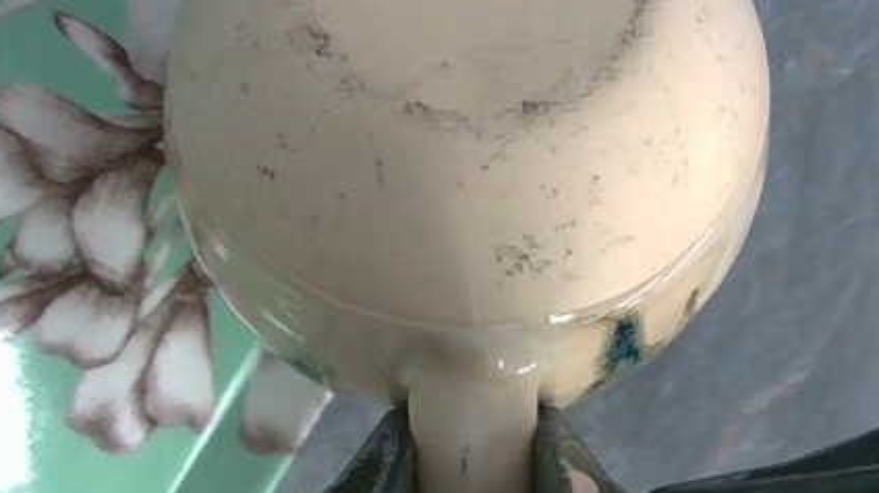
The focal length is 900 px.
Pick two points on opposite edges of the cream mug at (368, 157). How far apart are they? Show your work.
Actual span ≈ 7.6 cm
Endpoints: (174, 47), (676, 331)
Span in pixels = √((676 - 174)² + (331 - 47)²) = 577 px
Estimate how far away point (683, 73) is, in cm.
11.2
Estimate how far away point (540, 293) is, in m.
0.11
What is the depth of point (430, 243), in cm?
10.8
